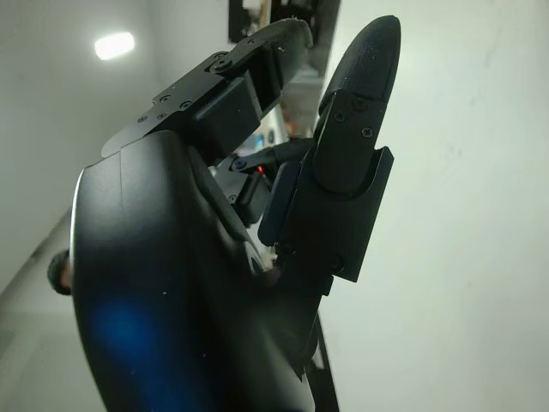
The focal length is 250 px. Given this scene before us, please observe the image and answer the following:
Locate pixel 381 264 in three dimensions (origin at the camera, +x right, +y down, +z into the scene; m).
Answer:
(0.135, 0.078, 0.302)

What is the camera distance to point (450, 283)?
0.656ft

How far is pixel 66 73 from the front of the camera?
113.26 inches

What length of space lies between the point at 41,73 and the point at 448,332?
3822 mm

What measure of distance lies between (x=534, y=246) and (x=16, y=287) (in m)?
4.856

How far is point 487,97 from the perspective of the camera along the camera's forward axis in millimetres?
164

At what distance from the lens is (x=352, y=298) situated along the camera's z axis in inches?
15.33

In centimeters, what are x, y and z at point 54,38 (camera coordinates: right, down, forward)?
(-223.7, -169.3, 260.7)

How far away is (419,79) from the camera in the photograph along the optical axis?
0.744 feet

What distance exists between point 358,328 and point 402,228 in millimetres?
186

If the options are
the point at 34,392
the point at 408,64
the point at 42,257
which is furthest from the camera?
the point at 42,257

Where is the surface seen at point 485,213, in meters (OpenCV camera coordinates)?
(0.147, 0.009, 0.170)

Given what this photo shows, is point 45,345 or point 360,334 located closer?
point 360,334

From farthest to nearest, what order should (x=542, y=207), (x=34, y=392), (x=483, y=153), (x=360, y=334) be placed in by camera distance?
(x=34, y=392) → (x=360, y=334) → (x=483, y=153) → (x=542, y=207)

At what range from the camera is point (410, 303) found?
25.1 centimetres

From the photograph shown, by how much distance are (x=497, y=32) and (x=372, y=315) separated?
30.6 cm

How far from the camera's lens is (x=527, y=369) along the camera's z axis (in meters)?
0.140

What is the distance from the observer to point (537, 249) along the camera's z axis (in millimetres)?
137

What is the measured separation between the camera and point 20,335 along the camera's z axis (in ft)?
9.724

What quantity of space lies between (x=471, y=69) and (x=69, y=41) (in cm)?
384.0

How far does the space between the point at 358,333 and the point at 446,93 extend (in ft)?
1.065
